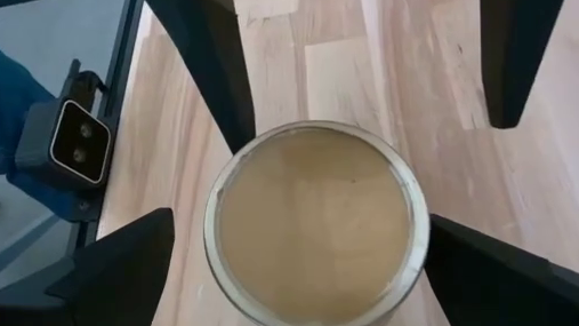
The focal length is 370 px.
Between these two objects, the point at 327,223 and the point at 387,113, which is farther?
the point at 387,113

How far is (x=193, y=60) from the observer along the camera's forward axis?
10.9cm

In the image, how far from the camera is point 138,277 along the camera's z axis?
0.080 metres

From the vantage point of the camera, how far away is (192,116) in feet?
0.847

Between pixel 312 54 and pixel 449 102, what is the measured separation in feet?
0.315

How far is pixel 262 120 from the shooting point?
247 mm

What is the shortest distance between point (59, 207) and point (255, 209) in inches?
8.01

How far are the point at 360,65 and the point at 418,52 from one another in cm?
3.8

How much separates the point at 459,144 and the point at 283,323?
0.169 m

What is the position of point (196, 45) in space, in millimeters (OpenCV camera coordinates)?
(-27, -35, 107)

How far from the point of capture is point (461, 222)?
0.654ft

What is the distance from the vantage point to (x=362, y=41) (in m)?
0.261

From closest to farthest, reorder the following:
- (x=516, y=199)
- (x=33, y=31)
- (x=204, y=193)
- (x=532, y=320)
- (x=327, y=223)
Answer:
(x=532, y=320), (x=327, y=223), (x=516, y=199), (x=204, y=193), (x=33, y=31)

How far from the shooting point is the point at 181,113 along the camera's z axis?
261 millimetres

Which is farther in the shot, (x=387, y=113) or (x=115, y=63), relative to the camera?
(x=115, y=63)

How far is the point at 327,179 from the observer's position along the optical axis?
10.5 cm

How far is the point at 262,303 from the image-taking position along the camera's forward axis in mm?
92

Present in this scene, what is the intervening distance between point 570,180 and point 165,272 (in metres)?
0.206

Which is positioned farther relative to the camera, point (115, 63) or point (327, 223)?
point (115, 63)

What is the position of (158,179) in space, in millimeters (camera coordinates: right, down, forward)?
(-88, 11, 240)

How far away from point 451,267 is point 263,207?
0.164 ft

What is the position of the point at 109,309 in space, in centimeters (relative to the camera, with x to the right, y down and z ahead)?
(-3.5, 2.8, 6.8)

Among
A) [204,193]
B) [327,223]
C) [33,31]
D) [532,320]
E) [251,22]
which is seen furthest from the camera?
[33,31]
